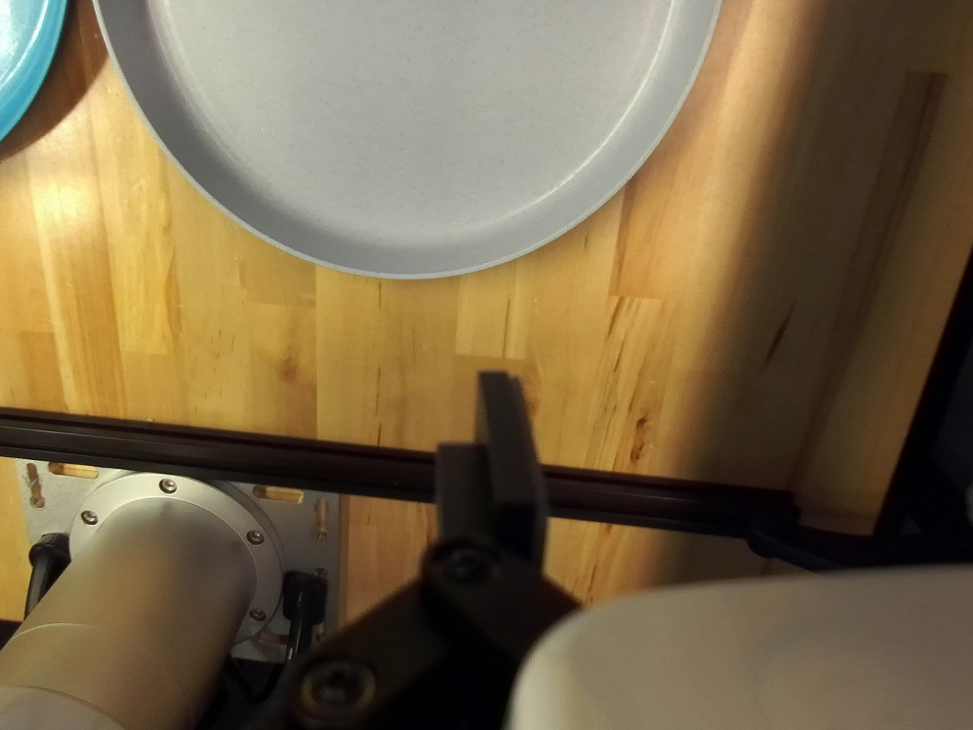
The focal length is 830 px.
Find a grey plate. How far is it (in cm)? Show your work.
Location: (408, 110)
Edges: (159, 139), (660, 139)
Size in pixels = 660 − 159 = 501 px
Actual size ≈ 21.4 cm
Distance from the camera = focal length × actual size / size in pixels = 830 × 21.4 / 501 = 35.5 cm
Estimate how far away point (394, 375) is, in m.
0.43
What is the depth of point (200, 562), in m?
0.42
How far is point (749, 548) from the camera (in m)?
0.44
